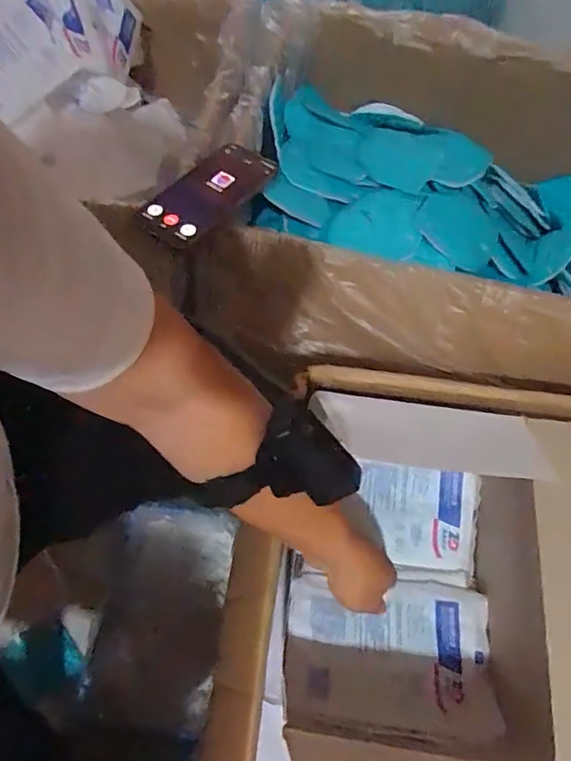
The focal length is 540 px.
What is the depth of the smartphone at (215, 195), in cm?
56.1
